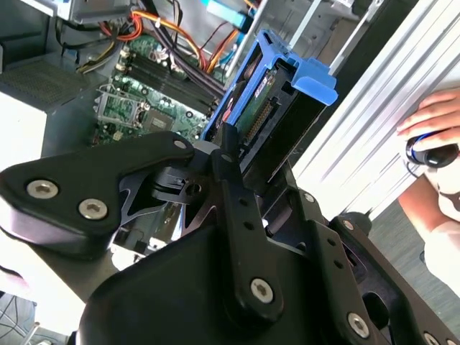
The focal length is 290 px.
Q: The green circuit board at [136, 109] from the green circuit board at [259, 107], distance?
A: Around 34.6 cm, point to point.
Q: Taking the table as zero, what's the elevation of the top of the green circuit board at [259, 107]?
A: Its top is 30.0 cm up.
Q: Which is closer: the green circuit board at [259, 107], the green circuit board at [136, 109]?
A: The green circuit board at [259, 107] is closest.
